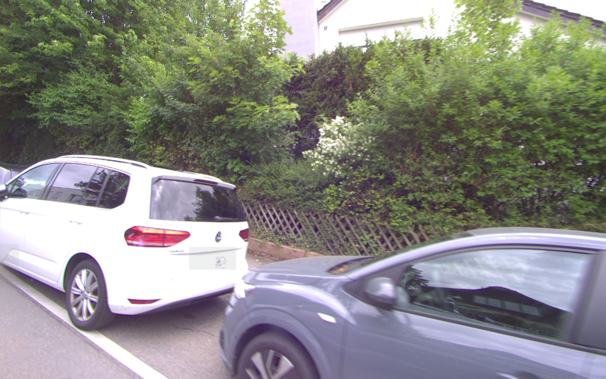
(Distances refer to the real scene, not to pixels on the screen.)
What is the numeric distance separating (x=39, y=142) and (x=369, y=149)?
47.1 feet

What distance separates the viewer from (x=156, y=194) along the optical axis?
9.90 ft

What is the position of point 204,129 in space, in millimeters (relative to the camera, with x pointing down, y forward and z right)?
(-1551, 7348, -2351)

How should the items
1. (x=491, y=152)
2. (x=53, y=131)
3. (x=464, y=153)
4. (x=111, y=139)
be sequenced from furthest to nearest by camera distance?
(x=53, y=131) → (x=111, y=139) → (x=464, y=153) → (x=491, y=152)

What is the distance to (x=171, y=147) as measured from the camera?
870cm

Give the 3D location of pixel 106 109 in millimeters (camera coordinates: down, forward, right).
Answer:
(-2707, 9929, -6299)

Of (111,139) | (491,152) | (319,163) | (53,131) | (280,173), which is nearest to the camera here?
(491,152)

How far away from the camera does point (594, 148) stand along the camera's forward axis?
151 inches

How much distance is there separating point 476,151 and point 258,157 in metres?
4.47

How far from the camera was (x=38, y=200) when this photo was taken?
358 cm

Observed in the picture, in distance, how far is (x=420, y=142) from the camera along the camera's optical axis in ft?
16.6

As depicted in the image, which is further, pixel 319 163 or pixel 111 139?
pixel 111 139

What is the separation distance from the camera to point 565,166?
407 centimetres

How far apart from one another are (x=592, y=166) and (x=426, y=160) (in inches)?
78.7

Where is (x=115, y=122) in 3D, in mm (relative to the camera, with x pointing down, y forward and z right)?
(-2300, 9825, -5953)

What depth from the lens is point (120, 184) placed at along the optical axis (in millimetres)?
3030

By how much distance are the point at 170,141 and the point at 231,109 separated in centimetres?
340

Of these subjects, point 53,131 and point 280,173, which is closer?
point 280,173

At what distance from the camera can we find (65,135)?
11.2 meters

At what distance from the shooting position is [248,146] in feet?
23.1

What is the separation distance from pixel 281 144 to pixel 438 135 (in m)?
3.42

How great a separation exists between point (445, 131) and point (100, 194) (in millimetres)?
4641

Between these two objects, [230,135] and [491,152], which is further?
[230,135]
